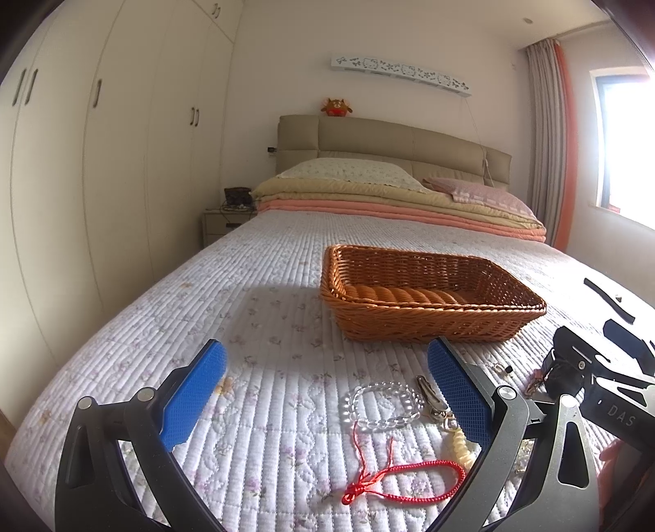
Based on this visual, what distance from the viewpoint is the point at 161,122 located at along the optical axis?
938 millimetres

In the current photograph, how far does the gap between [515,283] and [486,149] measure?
6.213 ft

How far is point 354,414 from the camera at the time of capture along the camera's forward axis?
17.2cm

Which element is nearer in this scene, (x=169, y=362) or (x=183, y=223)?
(x=169, y=362)

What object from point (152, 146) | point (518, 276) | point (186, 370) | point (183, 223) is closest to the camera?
point (186, 370)

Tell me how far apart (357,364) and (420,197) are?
1.095m

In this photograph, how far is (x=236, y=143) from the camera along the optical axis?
1.722m

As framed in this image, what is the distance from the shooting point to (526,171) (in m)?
1.670

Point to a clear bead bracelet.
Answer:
(385, 405)

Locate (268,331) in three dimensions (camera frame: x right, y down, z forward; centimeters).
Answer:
(-6.5, 6.7, 26.9)

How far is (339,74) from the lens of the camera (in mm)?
1501

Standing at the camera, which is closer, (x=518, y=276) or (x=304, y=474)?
(x=304, y=474)

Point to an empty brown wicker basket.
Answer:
(430, 303)

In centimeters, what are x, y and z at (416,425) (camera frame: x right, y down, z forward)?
(7.0, 12.1, 16.1)

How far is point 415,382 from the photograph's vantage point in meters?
0.209

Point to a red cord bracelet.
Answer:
(405,481)

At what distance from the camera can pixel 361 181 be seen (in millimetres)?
1128

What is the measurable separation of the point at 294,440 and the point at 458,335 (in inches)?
8.18

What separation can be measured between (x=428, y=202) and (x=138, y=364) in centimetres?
125.2

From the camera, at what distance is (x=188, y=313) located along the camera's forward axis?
283mm
